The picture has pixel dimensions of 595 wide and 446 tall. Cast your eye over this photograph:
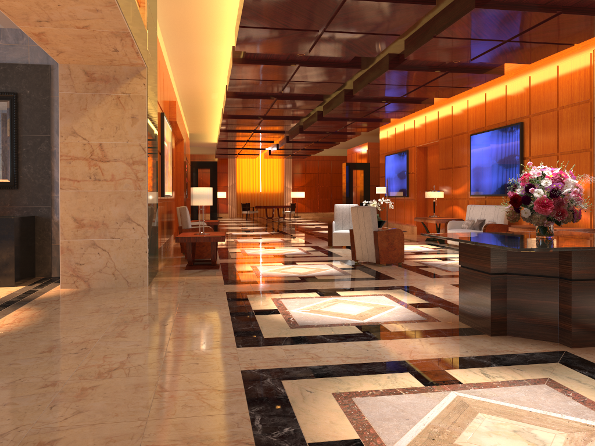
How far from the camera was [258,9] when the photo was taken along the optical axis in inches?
235

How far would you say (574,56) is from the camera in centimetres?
873

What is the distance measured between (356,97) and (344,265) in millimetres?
4689

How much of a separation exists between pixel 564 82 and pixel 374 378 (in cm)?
784

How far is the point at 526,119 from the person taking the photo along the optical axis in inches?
395

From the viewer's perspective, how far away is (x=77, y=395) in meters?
2.85

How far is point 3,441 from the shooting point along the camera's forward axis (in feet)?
7.59

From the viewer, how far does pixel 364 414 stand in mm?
2589

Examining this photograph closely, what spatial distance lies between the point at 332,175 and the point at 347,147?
6.40ft

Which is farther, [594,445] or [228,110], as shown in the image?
[228,110]

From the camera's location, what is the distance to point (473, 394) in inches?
112

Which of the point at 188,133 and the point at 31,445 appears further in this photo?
the point at 188,133

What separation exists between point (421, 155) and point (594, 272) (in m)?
11.9

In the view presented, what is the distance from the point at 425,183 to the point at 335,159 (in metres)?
16.6

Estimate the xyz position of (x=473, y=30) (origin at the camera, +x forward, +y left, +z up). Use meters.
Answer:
(6.73, -2.31, 2.25)

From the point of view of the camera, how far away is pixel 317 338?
399 cm

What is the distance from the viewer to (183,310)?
5.03m

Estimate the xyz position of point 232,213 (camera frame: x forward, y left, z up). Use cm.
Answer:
(3060, 385, -65)

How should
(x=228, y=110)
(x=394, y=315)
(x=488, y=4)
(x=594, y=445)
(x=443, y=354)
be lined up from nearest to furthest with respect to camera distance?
(x=594, y=445) → (x=443, y=354) → (x=394, y=315) → (x=488, y=4) → (x=228, y=110)

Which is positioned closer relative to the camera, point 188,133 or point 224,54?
point 224,54

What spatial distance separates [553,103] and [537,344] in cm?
674

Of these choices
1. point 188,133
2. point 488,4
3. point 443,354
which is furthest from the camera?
point 188,133

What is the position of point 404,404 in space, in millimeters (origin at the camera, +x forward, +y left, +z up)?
(2710, -561, -1064)
